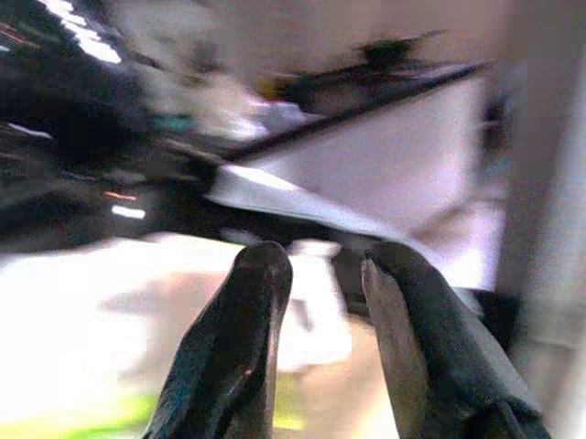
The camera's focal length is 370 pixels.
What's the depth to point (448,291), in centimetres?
7.3 centimetres.

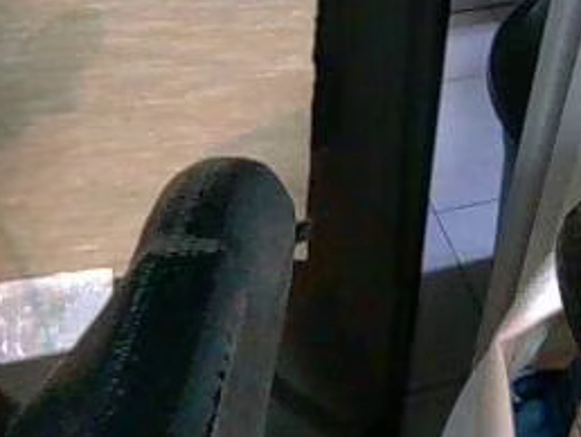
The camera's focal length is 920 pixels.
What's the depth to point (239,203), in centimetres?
8.8 centimetres.

